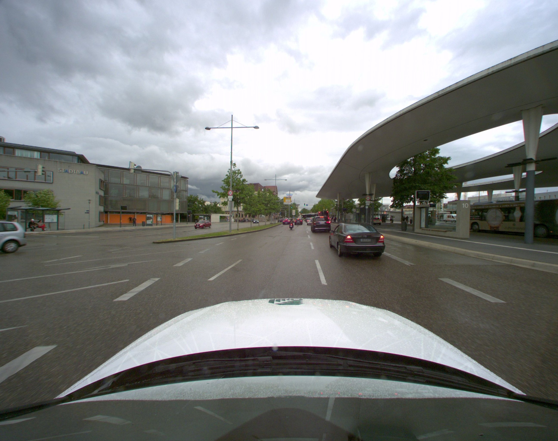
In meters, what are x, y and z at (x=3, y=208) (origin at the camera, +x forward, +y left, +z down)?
(26.51, 35.52, -1.29)

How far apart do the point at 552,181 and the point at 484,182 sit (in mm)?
7678

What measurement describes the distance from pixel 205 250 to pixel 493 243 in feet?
49.9

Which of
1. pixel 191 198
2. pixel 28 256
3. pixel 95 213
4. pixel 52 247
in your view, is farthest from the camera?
pixel 191 198

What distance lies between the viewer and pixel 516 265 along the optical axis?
656 cm

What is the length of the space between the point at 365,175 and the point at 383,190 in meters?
18.8

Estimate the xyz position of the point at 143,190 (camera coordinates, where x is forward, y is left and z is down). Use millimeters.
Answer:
(54247, 36323, -7255)

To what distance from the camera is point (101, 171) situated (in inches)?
1677

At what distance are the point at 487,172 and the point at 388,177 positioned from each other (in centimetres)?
1110

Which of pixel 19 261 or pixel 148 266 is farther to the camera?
pixel 19 261

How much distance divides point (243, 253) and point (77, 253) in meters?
8.26

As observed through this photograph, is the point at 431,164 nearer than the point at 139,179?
Yes

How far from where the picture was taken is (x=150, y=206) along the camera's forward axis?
181ft

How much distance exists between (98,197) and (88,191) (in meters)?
3.35

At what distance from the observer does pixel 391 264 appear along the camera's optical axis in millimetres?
7001

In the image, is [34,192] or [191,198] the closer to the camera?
[34,192]

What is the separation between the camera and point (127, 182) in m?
51.7

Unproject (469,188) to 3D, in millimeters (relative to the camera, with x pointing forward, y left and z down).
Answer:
(40054, -35771, -5769)

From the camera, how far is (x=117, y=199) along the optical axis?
5053cm

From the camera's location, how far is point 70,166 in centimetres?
3621

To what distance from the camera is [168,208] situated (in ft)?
193

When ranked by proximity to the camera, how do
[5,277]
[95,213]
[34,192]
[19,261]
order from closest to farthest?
[5,277] → [19,261] → [34,192] → [95,213]

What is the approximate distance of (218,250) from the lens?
1099 centimetres
